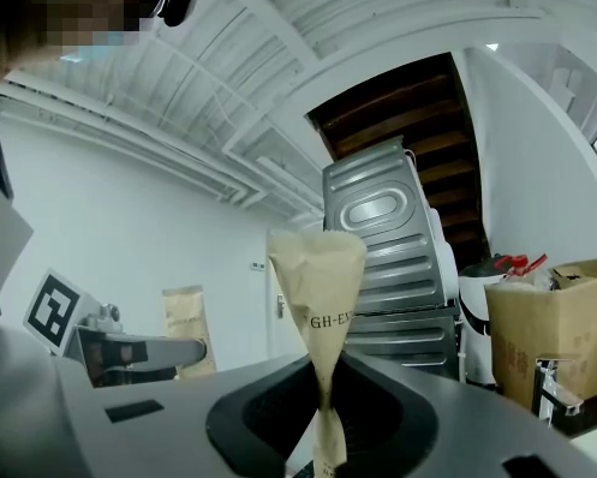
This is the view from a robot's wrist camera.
In camera coordinates, point column 317, row 124 has a depth of 147.6 centimeters.
The distance between the lens and point column 433, row 138 is 124.9 centimeters.
The distance from the camera to point column 375, row 332 minus the distance to point column 173, row 298 comes out to 42.8 centimeters.
The camera is separated from point column 413, row 288 by 57.1 centimeters.
In camera coordinates, point column 238, row 232 has a depth of 223.4 centimeters.
The direct distance between point column 375, row 332 and point column 427, row 302 works out to 23.5 centimeters.
Measured from the camera, point column 427, row 302 is 52.5 centimeters away.
